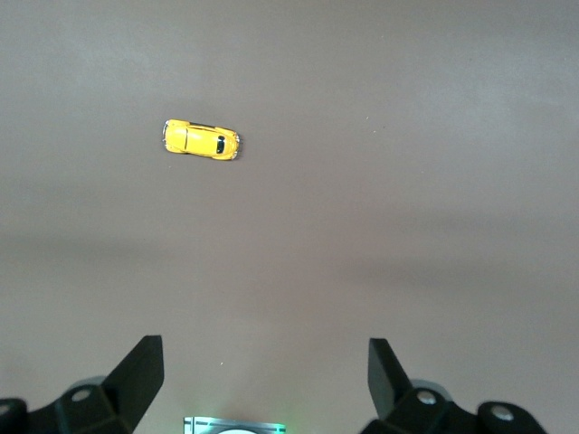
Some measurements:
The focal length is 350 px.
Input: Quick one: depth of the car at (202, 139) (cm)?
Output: 49.7 centimeters.
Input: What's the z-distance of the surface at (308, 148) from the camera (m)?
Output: 0.534 meters.
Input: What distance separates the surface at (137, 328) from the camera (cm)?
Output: 61.9 centimeters.
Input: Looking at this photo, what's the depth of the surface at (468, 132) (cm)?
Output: 52.5 centimeters.
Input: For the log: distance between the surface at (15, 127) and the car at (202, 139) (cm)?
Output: 29.6 centimeters.
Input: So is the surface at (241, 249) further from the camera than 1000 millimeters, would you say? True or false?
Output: False.
